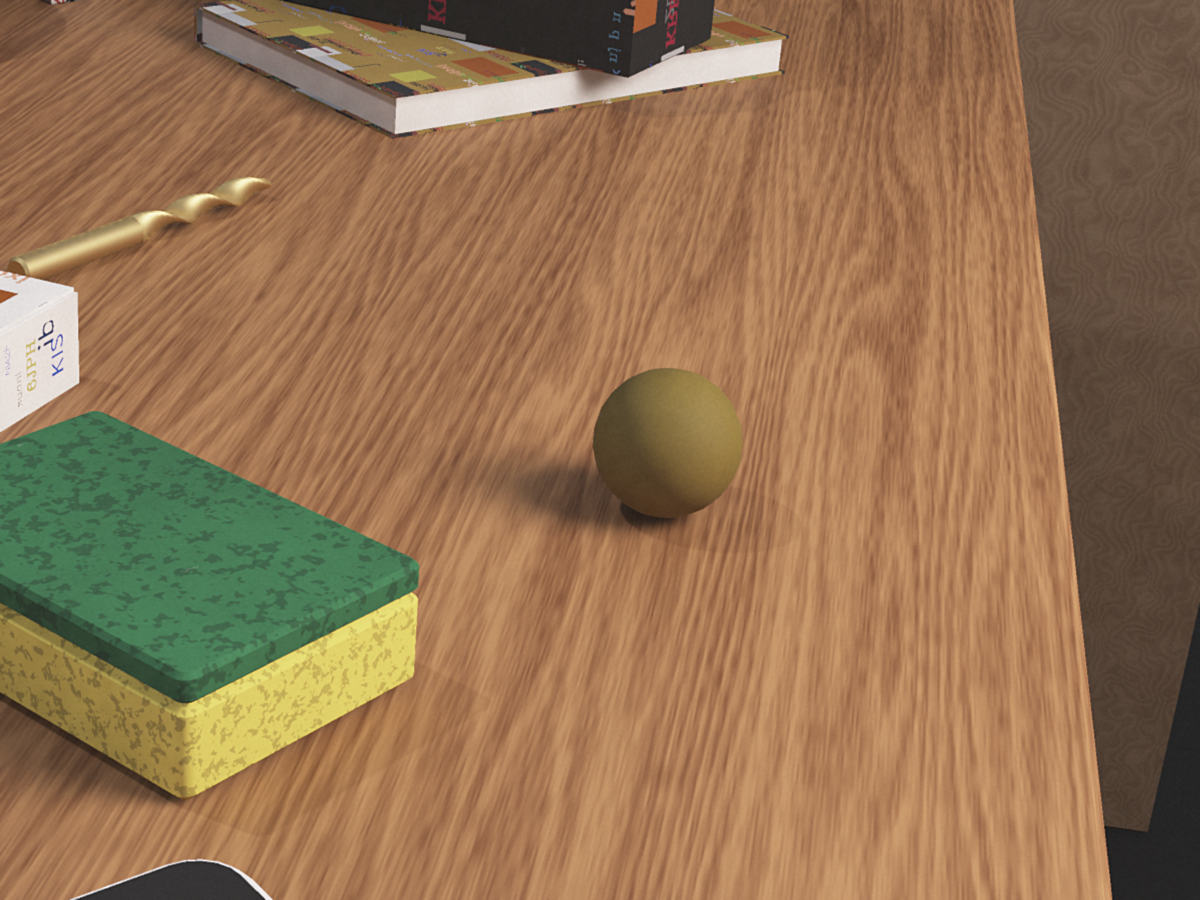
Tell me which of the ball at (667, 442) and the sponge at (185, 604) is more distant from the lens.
The ball
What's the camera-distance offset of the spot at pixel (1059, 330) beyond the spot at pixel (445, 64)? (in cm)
Approx. 105.8 cm
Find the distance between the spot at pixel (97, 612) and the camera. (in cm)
Approx. 37.5 cm
